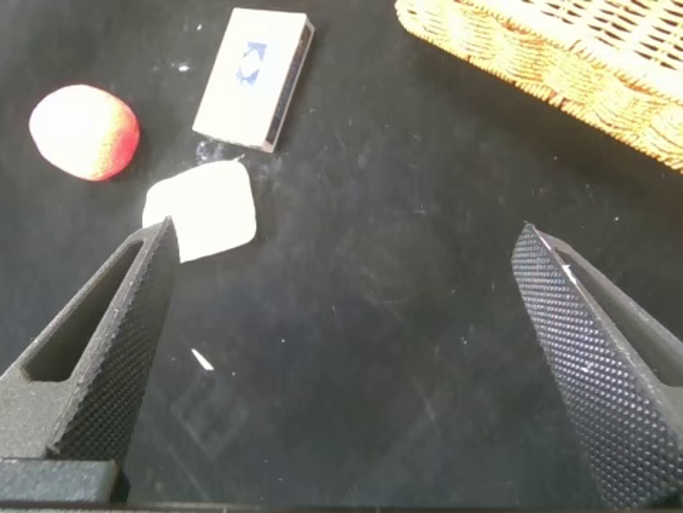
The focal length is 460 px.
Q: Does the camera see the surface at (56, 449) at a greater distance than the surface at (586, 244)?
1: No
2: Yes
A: 1: No
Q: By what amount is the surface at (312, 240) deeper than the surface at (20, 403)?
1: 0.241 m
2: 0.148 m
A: 1: 0.241 m
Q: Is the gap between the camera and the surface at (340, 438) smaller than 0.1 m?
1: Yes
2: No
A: 2: No
